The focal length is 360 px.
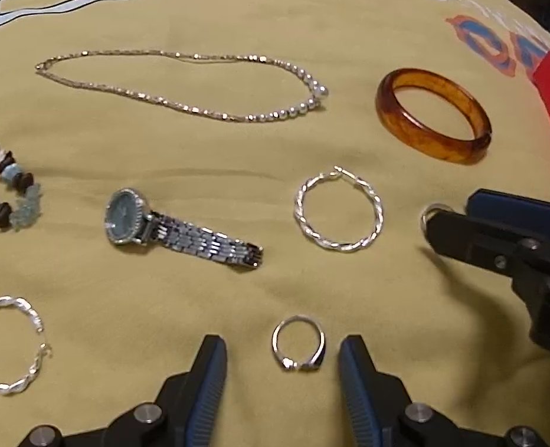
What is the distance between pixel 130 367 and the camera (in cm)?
11.1

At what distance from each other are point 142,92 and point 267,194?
0.312ft

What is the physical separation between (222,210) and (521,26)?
0.568 m

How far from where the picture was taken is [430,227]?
5.47 inches

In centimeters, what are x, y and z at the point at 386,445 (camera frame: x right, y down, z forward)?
(2.5, 4.9, 6.7)

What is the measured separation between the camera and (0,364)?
10.2cm

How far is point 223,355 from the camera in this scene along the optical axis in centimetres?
11.2

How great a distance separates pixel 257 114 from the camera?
0.180 meters

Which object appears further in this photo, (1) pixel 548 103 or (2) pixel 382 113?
(1) pixel 548 103

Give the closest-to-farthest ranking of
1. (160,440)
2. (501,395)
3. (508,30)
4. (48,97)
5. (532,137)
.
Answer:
(160,440) → (501,395) → (48,97) → (532,137) → (508,30)

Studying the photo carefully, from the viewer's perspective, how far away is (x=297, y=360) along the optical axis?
0.389 ft

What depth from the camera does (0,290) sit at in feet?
0.381

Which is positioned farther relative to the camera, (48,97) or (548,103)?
(548,103)

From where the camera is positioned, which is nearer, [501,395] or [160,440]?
[160,440]

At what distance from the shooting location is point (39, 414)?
9.6 cm

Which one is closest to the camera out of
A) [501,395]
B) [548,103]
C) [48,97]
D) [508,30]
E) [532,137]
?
[501,395]

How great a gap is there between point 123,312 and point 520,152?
249 millimetres

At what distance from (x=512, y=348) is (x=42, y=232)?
0.210 metres

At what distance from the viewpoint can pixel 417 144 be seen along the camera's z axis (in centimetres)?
17.9

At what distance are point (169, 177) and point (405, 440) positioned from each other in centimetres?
13.5

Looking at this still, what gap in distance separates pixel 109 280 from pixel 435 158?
0.168 metres

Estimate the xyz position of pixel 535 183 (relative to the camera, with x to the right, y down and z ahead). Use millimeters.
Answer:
(165, -29, 186)

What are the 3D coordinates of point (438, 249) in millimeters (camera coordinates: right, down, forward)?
(66, 10, 137)
